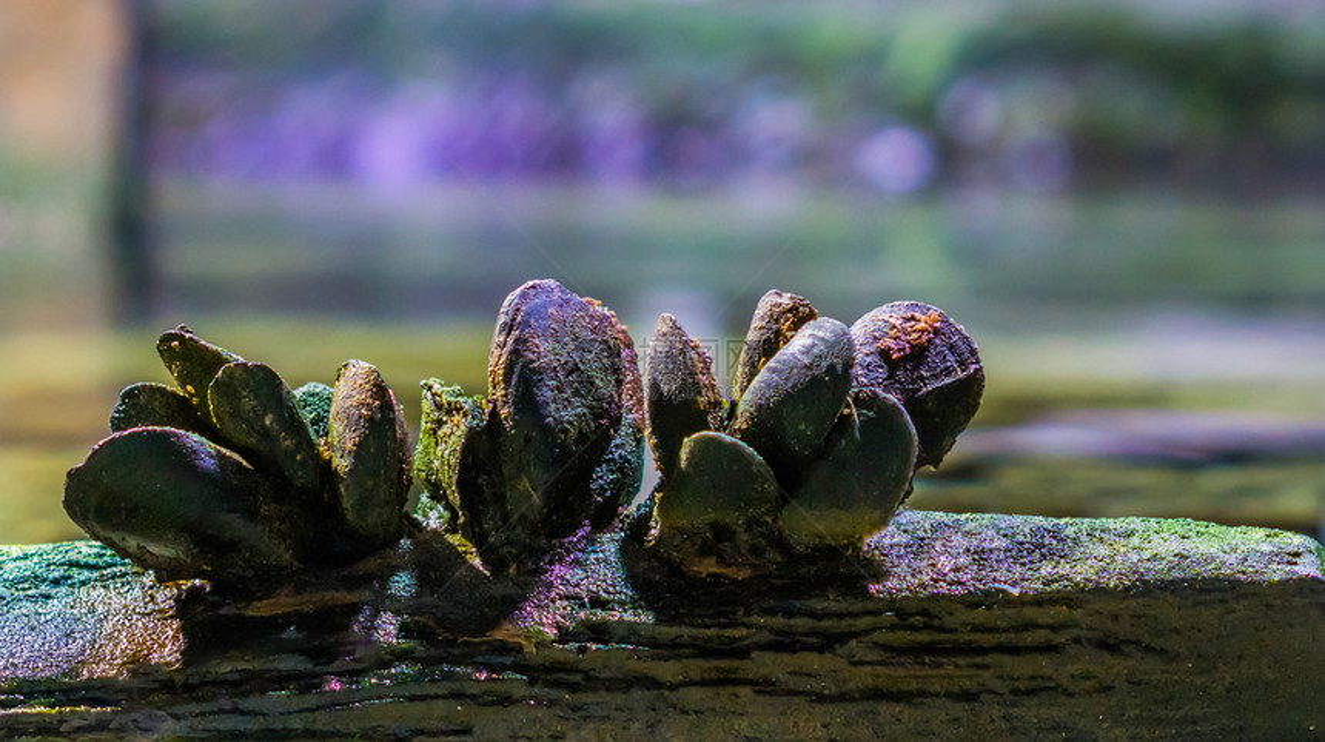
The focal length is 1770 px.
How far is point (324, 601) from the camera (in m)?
0.384
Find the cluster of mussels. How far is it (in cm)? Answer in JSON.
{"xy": [540, 447], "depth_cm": 38.6}
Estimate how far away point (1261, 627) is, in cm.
38.8
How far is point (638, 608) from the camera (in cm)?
38.1
